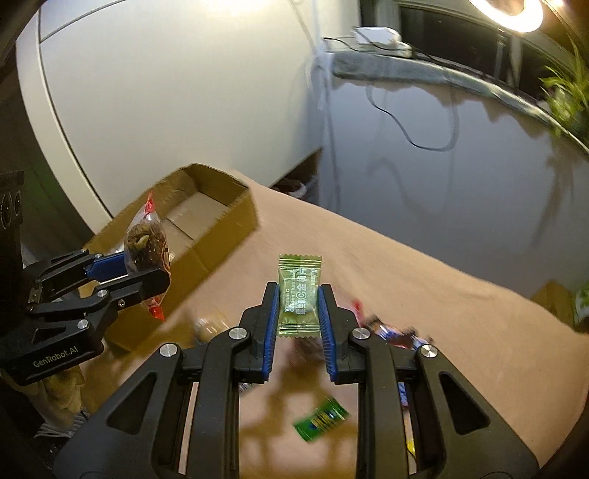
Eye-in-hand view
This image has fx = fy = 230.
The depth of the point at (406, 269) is 0.240 m.
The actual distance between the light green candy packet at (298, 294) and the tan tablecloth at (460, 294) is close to 0.212 m.
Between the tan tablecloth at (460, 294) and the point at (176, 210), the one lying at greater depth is the point at (176, 210).
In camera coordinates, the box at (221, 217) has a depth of 0.239 m.
